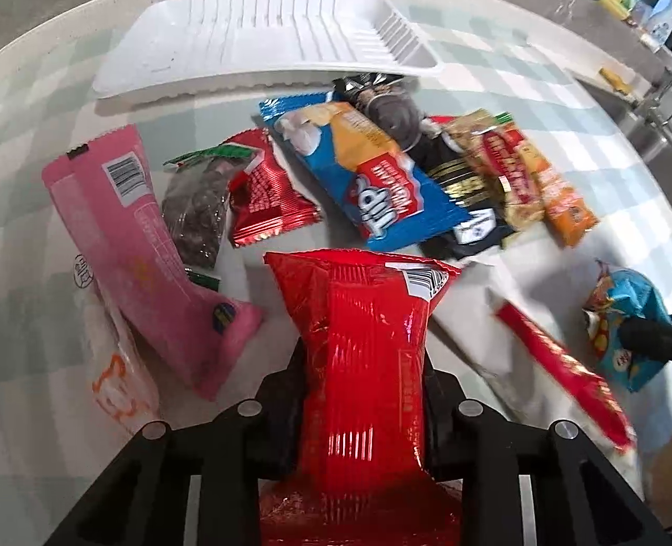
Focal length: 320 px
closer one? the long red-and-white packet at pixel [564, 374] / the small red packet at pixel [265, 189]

the long red-and-white packet

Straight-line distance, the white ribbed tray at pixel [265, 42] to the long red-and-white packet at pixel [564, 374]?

28.9 cm

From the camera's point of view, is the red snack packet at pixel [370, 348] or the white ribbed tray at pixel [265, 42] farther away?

the white ribbed tray

